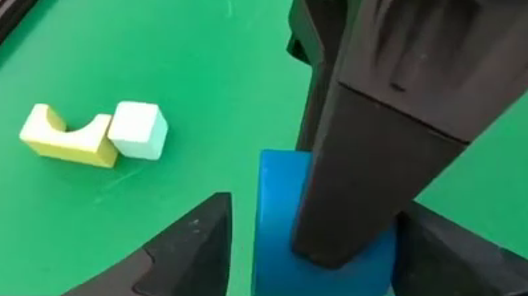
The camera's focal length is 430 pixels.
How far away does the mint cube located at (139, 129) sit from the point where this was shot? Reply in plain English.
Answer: 11.4 inches, roughly.
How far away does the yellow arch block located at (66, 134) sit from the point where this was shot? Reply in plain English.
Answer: 11.5 inches, roughly.
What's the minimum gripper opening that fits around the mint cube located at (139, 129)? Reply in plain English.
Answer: It measures about 1.6 inches.
